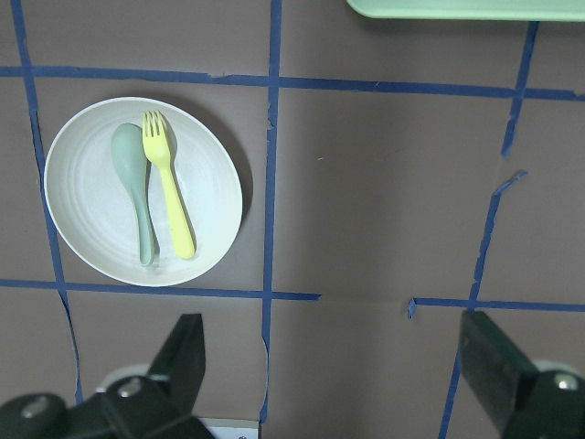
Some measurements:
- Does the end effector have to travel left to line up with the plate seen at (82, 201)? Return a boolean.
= true
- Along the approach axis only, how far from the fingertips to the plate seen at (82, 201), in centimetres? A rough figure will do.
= 29
